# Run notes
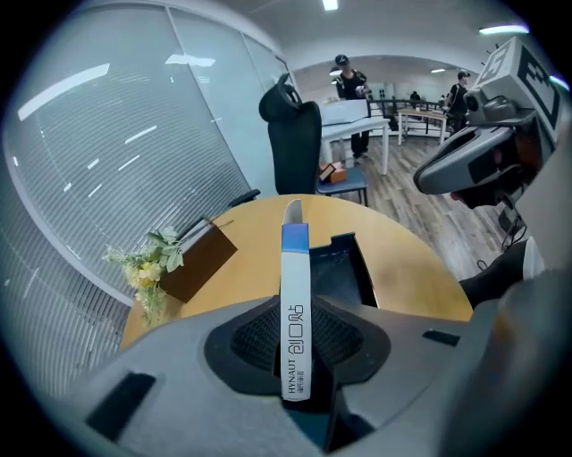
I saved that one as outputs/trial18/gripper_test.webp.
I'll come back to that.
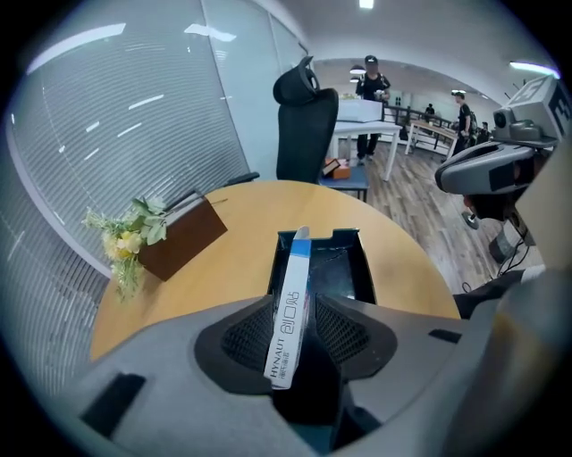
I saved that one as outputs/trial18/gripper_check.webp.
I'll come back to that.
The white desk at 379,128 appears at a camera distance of 0.995 m.
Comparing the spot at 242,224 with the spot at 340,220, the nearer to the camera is the spot at 340,220.
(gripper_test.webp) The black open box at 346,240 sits 0.225 m from the camera.
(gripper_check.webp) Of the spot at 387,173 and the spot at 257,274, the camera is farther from the spot at 387,173.
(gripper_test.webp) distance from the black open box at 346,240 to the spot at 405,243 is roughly 0.124 m
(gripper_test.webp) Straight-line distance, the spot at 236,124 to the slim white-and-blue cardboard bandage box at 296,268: 1.263 m.
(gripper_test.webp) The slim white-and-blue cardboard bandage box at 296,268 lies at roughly 0.100 m from the camera.
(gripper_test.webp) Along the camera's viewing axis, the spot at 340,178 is 1.001 m out.
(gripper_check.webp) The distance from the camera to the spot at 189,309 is 0.192 m.
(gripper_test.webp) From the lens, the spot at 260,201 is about 0.509 m away.
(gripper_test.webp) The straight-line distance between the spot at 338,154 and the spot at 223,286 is 2.962 m.
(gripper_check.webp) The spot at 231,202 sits 0.412 m from the camera.
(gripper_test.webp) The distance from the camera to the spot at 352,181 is 0.977 m.
